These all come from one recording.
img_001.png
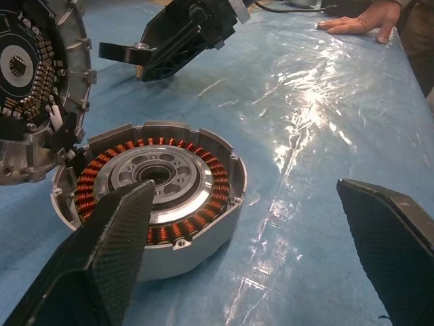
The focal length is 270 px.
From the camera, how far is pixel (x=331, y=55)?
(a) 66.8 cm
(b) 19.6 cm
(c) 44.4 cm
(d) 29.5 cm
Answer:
c
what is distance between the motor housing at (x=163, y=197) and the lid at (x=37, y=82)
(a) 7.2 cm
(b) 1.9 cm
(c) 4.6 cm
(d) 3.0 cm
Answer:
a
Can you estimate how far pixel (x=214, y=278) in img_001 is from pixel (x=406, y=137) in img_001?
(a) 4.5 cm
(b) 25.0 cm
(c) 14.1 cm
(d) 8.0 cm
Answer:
b
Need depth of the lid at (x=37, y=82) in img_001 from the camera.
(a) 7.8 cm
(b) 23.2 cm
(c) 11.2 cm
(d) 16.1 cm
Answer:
c
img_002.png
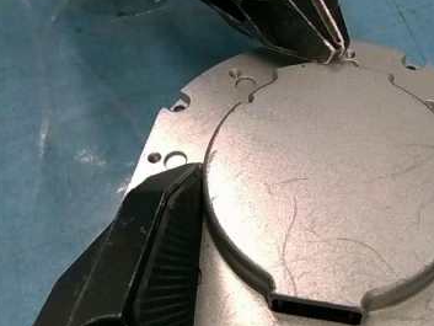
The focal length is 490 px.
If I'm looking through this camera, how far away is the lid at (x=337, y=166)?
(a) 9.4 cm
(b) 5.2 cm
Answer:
a
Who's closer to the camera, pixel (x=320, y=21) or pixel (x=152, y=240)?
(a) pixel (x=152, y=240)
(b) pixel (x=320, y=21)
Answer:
a
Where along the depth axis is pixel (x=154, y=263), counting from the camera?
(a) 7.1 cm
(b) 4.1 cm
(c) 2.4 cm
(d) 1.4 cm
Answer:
a
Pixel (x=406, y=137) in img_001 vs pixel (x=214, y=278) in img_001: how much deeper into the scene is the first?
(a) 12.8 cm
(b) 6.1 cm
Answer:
a
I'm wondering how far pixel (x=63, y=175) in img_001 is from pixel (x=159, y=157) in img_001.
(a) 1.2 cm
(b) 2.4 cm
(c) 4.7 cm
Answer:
c
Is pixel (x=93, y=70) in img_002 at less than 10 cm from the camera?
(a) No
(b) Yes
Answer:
a
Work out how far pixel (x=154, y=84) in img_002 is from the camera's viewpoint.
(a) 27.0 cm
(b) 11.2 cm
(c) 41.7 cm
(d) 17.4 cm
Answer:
d
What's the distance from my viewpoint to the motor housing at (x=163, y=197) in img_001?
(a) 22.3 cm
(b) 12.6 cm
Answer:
b
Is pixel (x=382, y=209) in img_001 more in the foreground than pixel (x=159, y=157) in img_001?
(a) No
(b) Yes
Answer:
b
